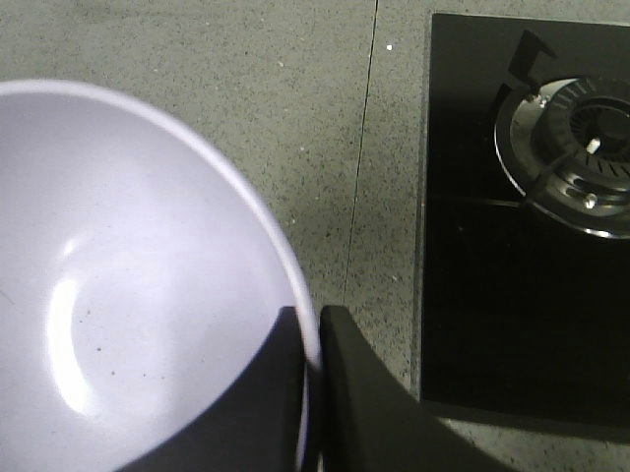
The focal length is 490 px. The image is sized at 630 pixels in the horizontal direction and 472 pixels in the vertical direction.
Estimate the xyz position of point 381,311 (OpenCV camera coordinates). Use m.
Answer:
(0.049, 0.069, 0.374)

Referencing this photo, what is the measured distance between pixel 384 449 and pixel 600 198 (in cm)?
40.8

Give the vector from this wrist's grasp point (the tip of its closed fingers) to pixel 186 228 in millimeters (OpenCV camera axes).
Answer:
(-39, -28, 25)

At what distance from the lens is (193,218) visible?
0.14m

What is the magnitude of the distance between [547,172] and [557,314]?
112mm

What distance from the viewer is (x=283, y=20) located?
0.54 m

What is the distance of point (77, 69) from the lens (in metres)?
0.51

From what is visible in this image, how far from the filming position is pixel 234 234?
137mm

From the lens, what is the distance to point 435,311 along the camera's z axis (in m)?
0.37

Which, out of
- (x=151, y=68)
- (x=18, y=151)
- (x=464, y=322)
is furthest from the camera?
(x=151, y=68)

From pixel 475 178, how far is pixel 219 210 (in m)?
0.34

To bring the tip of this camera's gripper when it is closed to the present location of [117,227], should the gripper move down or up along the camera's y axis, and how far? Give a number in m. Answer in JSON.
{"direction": "up", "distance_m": 0.028}

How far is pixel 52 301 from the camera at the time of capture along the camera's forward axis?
158 millimetres

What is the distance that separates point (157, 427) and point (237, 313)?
4.3cm

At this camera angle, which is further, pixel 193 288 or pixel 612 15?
pixel 612 15

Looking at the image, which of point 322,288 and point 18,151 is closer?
point 18,151

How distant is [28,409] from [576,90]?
1.503 ft

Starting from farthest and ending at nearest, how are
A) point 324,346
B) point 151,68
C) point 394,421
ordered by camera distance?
point 151,68 > point 324,346 > point 394,421

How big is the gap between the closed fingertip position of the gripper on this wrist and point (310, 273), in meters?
0.27

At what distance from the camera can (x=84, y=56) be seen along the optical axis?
0.52m

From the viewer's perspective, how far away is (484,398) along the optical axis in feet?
1.11

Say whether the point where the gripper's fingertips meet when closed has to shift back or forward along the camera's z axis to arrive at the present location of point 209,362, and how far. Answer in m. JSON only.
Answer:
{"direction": "forward", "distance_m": 0.025}

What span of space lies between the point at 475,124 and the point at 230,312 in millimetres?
377

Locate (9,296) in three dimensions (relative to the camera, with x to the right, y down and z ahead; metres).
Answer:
(-0.097, 0.024, 0.154)

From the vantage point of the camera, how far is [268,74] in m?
0.50

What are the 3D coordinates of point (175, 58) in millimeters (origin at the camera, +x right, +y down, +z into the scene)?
(-150, -173, 518)

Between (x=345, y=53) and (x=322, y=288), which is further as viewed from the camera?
(x=345, y=53)
